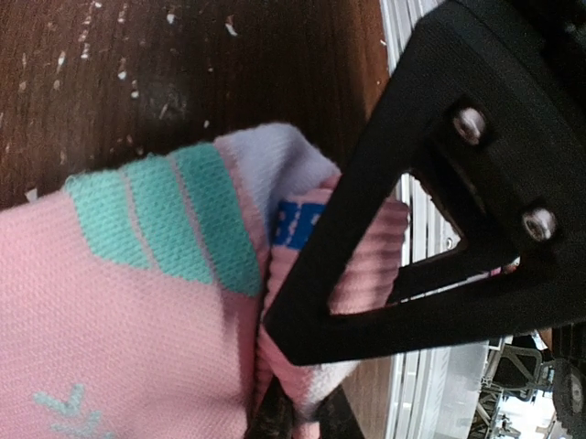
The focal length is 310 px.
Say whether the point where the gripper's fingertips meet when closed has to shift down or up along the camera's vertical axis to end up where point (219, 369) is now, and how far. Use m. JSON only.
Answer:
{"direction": "up", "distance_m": 0.017}

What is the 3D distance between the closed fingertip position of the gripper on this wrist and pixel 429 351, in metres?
0.180

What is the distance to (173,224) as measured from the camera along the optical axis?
6.4cm

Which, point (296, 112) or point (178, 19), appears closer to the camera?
point (178, 19)

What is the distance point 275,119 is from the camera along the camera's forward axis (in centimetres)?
9.9

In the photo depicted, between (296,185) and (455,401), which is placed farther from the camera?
(455,401)

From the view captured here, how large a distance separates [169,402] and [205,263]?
1.43 inches

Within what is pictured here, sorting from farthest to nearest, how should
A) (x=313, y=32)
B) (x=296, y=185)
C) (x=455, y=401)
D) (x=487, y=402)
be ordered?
(x=487, y=402)
(x=455, y=401)
(x=313, y=32)
(x=296, y=185)

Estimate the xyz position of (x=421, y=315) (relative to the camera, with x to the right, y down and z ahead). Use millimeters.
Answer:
(25, 18, 60)

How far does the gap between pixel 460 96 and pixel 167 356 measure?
0.079 m

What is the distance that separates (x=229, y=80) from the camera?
0.277 feet

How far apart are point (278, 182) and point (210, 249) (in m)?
0.027

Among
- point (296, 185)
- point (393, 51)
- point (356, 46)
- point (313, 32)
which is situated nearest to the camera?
point (296, 185)

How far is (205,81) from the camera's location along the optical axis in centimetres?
7.9

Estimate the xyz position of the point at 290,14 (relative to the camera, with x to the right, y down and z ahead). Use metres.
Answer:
(-0.004, -0.085, 0.101)

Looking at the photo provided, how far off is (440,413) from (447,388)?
3.7 centimetres

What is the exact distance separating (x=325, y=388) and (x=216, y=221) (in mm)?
51

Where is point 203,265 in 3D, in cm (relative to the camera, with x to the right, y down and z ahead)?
(-2.2, 0.8, 6.8)

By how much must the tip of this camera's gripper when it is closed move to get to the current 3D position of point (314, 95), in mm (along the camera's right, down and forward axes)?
(4, -105, 20)

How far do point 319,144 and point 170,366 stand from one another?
0.091 metres

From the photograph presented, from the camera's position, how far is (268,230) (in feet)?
0.267

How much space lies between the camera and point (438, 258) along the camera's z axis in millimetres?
97

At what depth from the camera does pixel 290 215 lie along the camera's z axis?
8.2 centimetres

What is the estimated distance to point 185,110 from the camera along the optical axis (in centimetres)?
7.5

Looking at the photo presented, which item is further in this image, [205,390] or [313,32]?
[313,32]

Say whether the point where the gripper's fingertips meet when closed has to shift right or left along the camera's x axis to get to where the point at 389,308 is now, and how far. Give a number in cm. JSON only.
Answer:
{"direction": "right", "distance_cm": 1.8}

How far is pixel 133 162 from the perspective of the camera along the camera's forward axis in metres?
0.066
